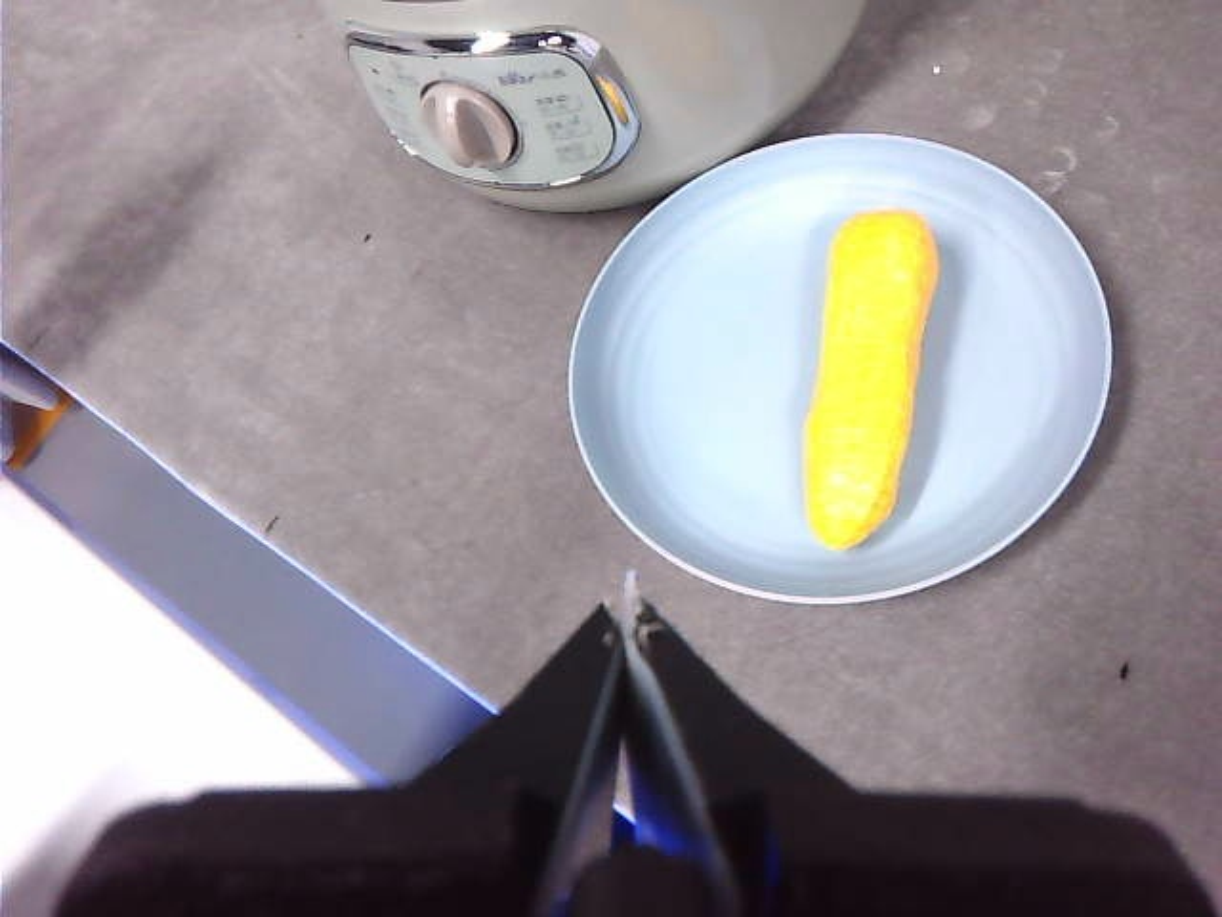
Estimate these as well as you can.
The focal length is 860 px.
Question: What's the distance from my viewpoint to the plate? Answer in centimetres. Answer in JSON.
Answer: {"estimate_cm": 35.9}

Question: In this image, is the plate narrower than 10 cm? Answer in JSON.
Answer: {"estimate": false}

